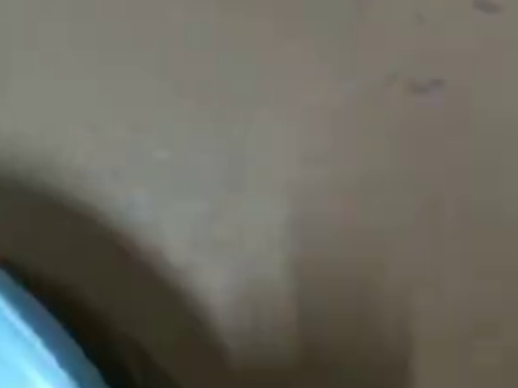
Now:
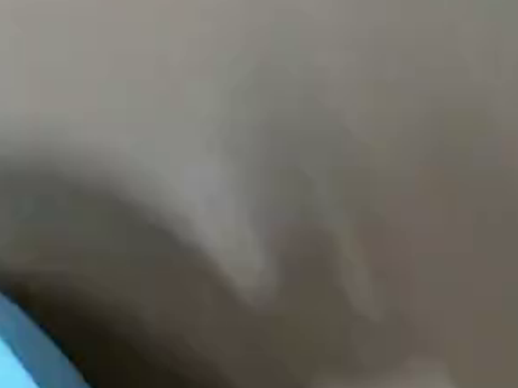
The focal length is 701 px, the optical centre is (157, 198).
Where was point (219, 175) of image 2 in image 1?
out of view
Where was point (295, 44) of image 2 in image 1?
out of view
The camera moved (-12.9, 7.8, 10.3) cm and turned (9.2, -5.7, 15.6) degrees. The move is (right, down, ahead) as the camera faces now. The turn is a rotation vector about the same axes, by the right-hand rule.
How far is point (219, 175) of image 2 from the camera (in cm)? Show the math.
In image 1: out of view, so can't triangulate
Depth by eye ~ 15.3 cm
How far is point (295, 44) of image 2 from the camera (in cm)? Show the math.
In image 1: out of view, so can't triangulate
Depth by eye ~ 13.8 cm
